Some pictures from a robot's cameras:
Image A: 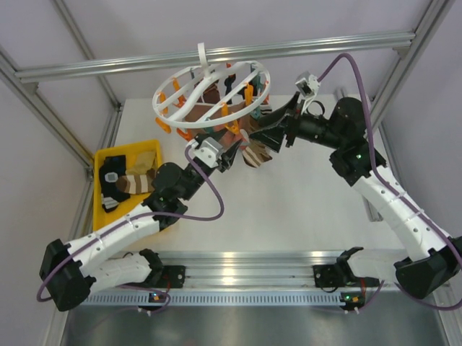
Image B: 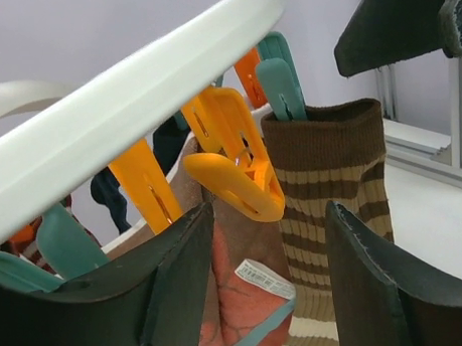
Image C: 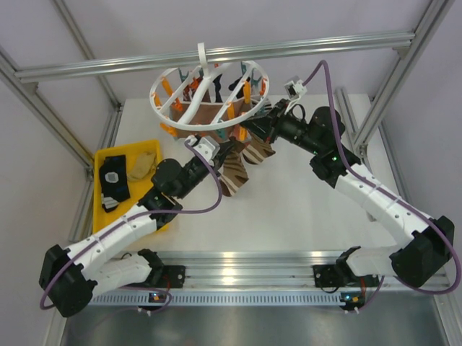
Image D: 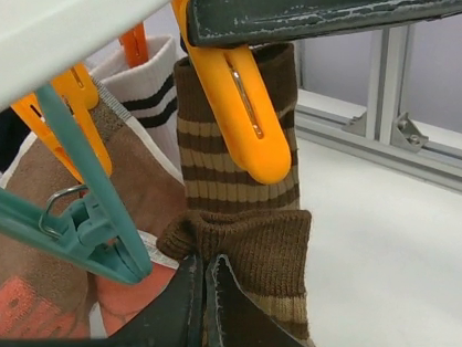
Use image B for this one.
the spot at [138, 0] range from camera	22.2 in
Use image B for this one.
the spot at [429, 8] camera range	6.2 in
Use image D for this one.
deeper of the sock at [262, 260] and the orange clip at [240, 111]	the sock
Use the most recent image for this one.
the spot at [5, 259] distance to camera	10.3 in
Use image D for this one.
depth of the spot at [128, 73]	10.5 in
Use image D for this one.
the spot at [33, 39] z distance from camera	2.4 in
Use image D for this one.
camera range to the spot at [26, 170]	10.2 in
